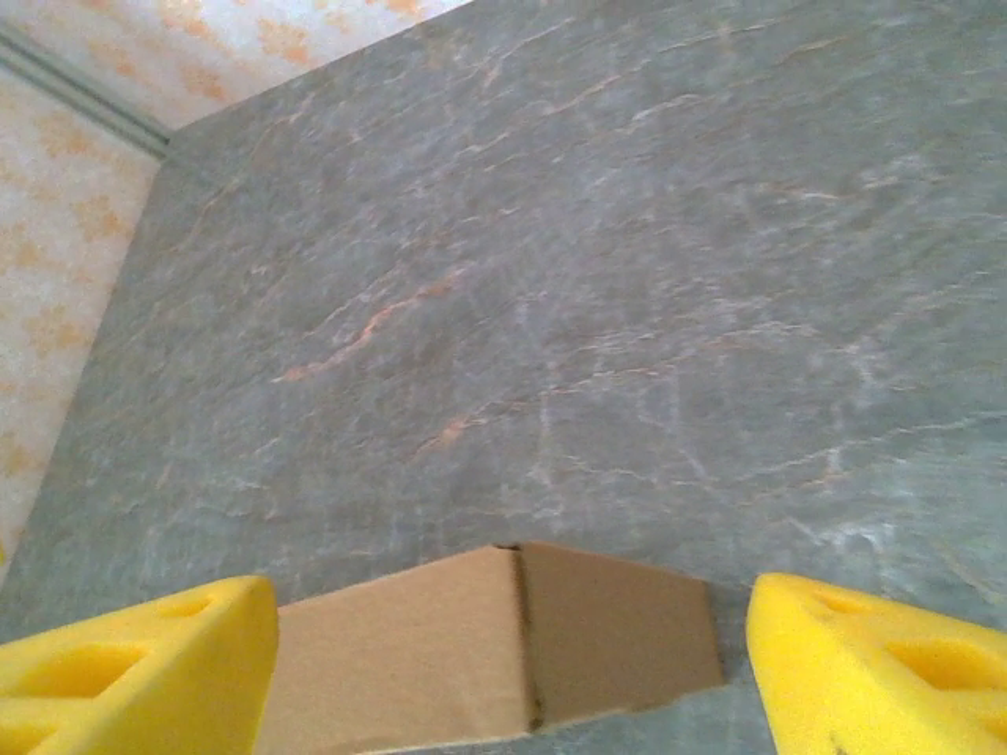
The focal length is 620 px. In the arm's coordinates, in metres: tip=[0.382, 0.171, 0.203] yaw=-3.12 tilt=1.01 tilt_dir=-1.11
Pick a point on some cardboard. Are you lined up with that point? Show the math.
Cardboard: pixel (491, 644)
Where the gripper would land if lowered straight down: (780, 627)
Offset right in the image ≈ -0.034 m
Offset up in the image ≈ -0.005 m
Image right, in the arm's axes = (cos(yaw), sin(yaw)) = (cos(-3.12), sin(-3.12)) = (-1.000, -0.022)
Image up, in the arm's axes = (-sin(yaw), cos(yaw)) = (0.022, -1.000)
Move = offset right × image right + offset up × image up = -0.034 × (-1.000, -0.022) + (-0.005) × (0.022, -1.000) = (0.034, 0.006) m
Target = tip + move = (0.382, 0.171) + (0.034, 0.006) = (0.416, 0.177) m
Length of the move = √(0.034² + 0.006²) = 0.035 m
Lined up (within 0.02 m)? 0.035 ≥ 0.02, so no
